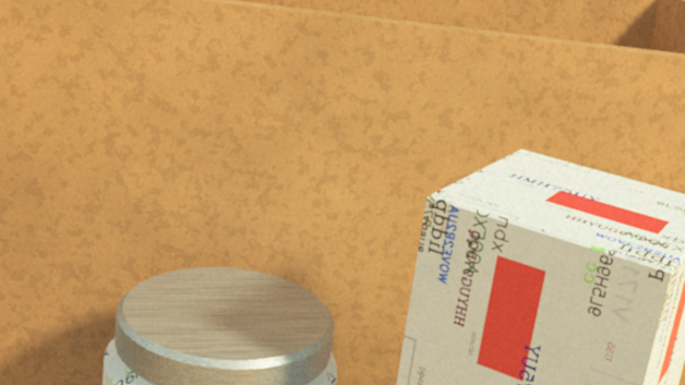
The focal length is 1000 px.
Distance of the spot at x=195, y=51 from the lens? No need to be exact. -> That's 0.38 metres.
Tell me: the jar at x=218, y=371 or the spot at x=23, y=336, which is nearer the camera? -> Looks like the jar at x=218, y=371.
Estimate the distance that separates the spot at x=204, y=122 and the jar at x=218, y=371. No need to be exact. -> Close to 0.11 metres.
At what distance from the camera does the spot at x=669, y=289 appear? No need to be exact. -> The depth is 0.25 metres.
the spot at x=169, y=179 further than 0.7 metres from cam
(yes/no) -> No
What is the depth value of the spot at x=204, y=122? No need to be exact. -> About 0.39 metres from the camera.
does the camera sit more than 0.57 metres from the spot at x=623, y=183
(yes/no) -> No
